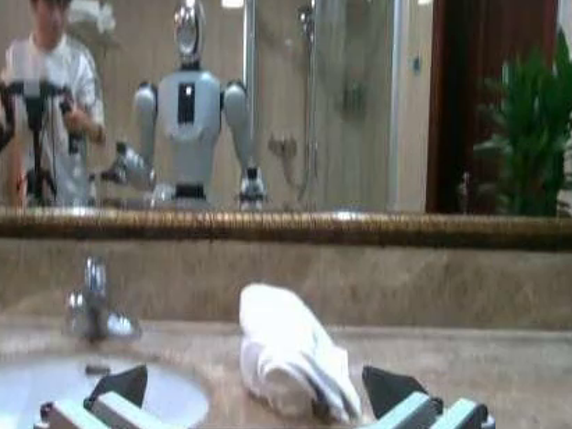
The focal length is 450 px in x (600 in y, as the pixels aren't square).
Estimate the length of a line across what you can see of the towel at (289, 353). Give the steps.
Physical span ~ 15.9 cm
Opposite edges: (240, 353), (347, 353)
Span in the image = 347 - 240 = 107 px
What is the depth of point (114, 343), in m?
0.838
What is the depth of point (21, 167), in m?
2.013
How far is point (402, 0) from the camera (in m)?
2.405
